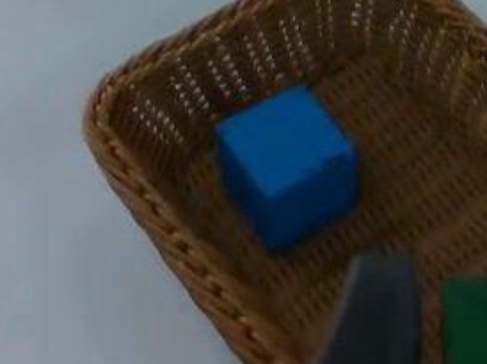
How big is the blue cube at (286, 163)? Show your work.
Physical size: about 6.8 cm
Endpoints: (253, 107), (323, 225)
Apparent size = sqrt((323 - 253)^2 + (225 - 107)^2) = 137 px
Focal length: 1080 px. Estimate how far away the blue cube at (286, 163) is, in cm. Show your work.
Distance = focal length * physical size / apparent size = 1080 * 6.8 / 137 = 53.6 cm
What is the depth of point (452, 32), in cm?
55.6
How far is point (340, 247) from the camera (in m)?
0.531
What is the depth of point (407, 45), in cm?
58.6
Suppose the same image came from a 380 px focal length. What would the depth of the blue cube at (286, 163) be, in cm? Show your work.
Distance = focal length * physical size / apparent size = 380 * 6.8 / 137 = 18.9 cm
